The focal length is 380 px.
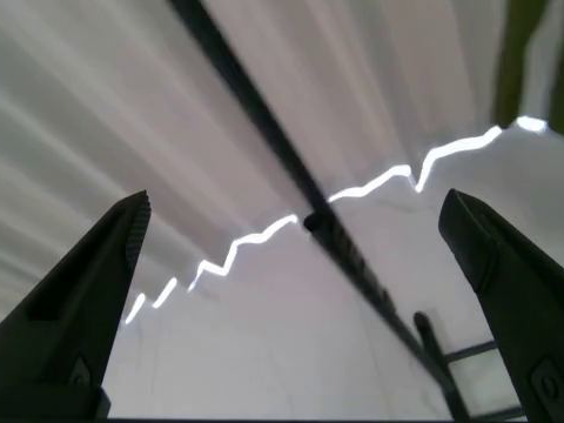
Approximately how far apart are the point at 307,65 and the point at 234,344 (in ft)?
2.931

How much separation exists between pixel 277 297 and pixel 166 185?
52.9cm

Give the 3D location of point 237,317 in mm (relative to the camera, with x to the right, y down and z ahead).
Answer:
(-155, 368, 1312)

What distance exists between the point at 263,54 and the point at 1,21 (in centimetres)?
60.4

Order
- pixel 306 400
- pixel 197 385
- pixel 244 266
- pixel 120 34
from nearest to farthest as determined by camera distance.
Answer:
pixel 120 34 < pixel 306 400 < pixel 197 385 < pixel 244 266

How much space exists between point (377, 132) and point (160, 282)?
0.986 meters

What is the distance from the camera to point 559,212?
1.023 meters

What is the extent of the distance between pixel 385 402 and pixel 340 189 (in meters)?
0.692

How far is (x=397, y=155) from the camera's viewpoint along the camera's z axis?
4.160 ft

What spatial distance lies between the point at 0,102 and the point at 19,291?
2.529 feet

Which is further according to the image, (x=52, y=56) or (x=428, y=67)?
(x=428, y=67)

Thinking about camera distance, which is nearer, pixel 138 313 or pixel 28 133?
pixel 28 133

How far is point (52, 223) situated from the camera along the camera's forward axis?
1.188 metres

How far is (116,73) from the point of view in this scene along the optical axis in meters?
0.937

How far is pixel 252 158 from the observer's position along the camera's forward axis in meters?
1.169

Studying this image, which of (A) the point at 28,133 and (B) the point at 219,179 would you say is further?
(B) the point at 219,179

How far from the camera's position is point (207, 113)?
104.1cm

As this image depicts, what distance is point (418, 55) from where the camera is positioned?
1046 mm

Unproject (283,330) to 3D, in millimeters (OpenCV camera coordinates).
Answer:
(3, 375, 1198)

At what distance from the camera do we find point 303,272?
1.297 meters

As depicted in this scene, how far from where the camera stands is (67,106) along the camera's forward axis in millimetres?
983

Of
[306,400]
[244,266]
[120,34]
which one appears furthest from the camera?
[244,266]

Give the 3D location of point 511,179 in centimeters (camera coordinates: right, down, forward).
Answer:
(67.1, -9.5, 114.1)
